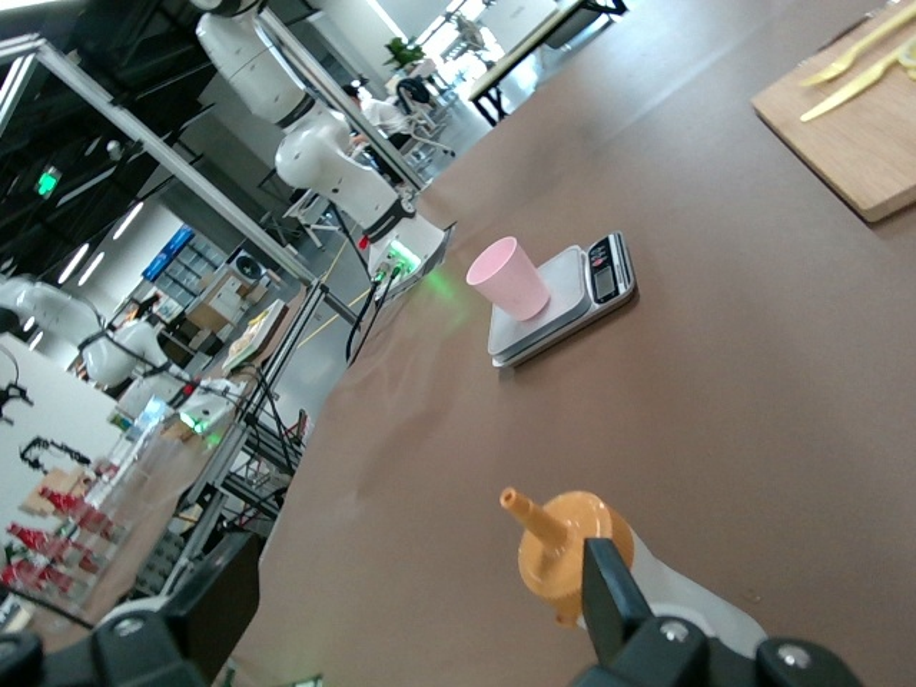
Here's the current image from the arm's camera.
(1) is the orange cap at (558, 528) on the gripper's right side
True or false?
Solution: true
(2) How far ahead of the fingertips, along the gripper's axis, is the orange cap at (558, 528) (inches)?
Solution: Something like 3.2 inches.
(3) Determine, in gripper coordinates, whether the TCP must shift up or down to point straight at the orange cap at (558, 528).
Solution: Shift down.
